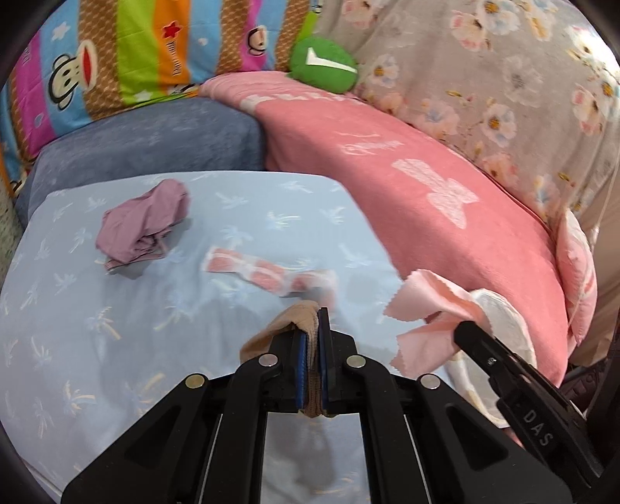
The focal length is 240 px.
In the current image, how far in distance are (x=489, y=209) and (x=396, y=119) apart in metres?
0.60

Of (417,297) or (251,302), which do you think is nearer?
(417,297)

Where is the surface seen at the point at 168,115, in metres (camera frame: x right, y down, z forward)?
(-0.463, -0.435, 0.554)

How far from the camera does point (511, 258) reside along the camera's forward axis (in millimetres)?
416

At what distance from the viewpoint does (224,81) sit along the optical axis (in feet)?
2.26

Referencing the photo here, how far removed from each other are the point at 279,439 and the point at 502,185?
1.12 meters

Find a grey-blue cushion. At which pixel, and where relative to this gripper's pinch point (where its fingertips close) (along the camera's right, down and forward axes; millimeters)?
[147,144], offset (-402, -298, 292)

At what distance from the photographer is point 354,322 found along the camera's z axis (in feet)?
0.88

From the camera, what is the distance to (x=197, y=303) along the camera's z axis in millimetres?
229

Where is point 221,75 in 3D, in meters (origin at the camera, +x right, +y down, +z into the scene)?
(-0.383, -0.720, 0.712)

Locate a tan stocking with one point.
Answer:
(279, 320)

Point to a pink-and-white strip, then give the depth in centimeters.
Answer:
(267,271), 27.8 centimeters

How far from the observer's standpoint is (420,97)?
32.10 inches

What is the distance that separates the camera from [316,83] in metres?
0.93

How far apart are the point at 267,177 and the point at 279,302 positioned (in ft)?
0.82

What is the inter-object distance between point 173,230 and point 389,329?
1.007 feet

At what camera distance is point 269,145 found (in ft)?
2.17

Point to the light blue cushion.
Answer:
(97,310)

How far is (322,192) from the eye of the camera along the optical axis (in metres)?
0.43

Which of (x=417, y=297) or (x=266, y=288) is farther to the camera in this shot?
(x=266, y=288)

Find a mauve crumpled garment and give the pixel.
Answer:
[143, 221]

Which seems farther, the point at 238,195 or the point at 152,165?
the point at 152,165
